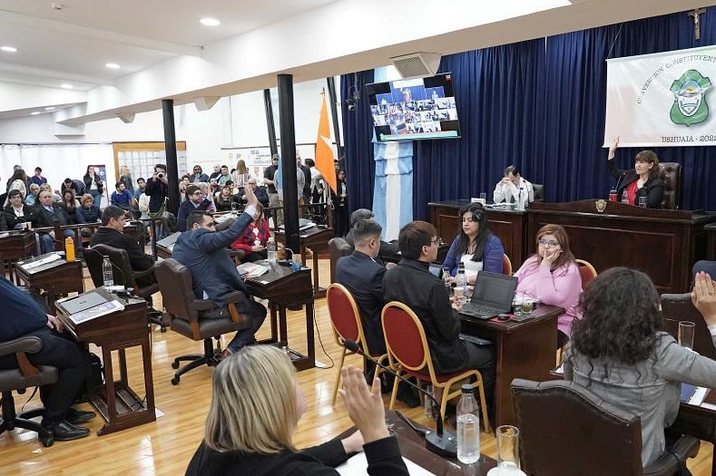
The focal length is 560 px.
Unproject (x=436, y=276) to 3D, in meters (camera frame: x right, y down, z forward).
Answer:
(0.44, 0.22, 3.13)

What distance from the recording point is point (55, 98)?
463 inches

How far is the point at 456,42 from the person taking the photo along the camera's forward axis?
510 centimetres

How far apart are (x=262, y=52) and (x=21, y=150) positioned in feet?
37.1

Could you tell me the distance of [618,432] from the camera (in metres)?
1.66

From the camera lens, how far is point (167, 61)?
890 centimetres

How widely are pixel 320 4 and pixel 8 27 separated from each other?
3.87 m

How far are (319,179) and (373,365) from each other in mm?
7851

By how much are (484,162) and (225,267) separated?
544 cm

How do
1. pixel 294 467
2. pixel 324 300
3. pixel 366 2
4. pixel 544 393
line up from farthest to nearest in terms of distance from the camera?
pixel 324 300 → pixel 366 2 → pixel 544 393 → pixel 294 467

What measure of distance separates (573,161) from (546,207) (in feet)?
4.77

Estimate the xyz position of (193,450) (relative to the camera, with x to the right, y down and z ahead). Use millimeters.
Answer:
(-968, 1255, 3331)

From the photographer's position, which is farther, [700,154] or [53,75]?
[53,75]

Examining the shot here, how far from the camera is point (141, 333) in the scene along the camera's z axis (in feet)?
11.9

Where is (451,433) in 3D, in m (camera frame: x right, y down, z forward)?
(0.30, 0.63, 1.79)

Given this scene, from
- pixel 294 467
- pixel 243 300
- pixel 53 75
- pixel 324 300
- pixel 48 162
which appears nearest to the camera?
pixel 294 467

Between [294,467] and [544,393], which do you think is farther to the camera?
[544,393]

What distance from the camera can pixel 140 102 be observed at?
387 inches

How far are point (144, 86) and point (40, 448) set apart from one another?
24.4ft

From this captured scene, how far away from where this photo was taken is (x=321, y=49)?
5979 millimetres

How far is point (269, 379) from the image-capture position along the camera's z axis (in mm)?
1252

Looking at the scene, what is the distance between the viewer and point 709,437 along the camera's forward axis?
1.96 m

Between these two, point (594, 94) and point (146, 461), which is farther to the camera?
point (594, 94)
